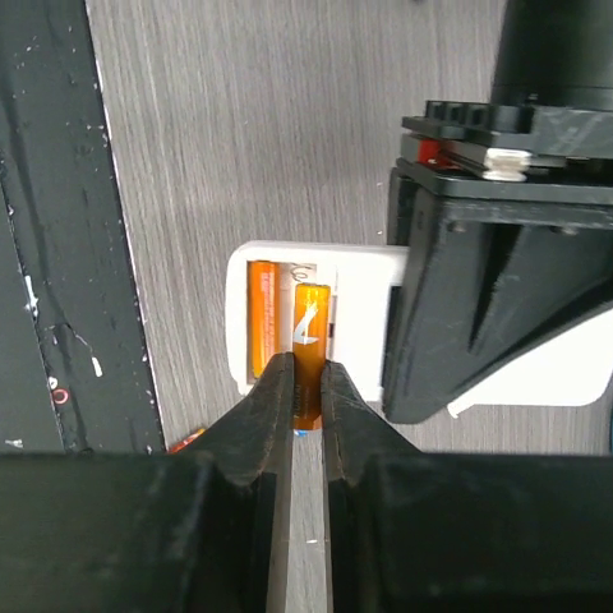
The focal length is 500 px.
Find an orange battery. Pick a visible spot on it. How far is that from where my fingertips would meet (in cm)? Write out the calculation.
Where the fingertips would meet: pixel (308, 366), depth ~ 14.9 cm
Orange battery: pixel (310, 313), depth ~ 14.0 cm
Ahead = object depth - fingertip depth = 14.0 - 14.9 = -0.9 cm
Right of the fingertips ~ 0.1 cm
Down from the fingertips ~ -1.6 cm
Total distance = sqrt(ahead**2 + right**2 + down**2) = sqrt((-0.9)**2 + 0.1**2 + (-1.6)**2) = 1.8 cm
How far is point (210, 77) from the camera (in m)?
0.304
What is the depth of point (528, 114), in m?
0.112
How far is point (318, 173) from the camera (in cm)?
33.9
